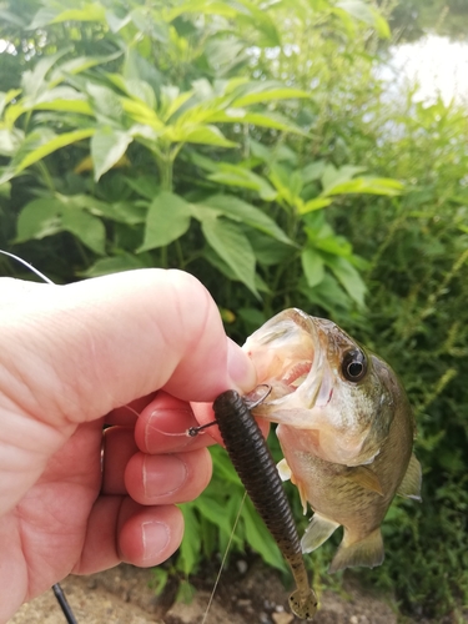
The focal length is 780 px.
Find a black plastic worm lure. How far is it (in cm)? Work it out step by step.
Location: (263, 491)
Opposite edges: (226, 393), (313, 613)
Span in the image = √((313 - 226)² + (613 - 393)²) = 237 px
Actual span ≈ 7.1 cm
Depth = focal length · actual span / span in the image = 780 · 7.1 / 237 = 23.4 cm
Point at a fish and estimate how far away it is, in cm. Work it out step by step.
Location: (336, 431)
Opposite edges: (293, 308), (381, 563)
Span in the image = √((381 - 293)² + (563 - 308)²) = 270 px
Actual span ≈ 9.0 cm
Depth = focal length · actual span / span in the image = 780 · 9.0 / 270 = 26.0 cm
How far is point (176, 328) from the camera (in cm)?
24.2
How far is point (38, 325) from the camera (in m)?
0.228
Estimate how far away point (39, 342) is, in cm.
22.7
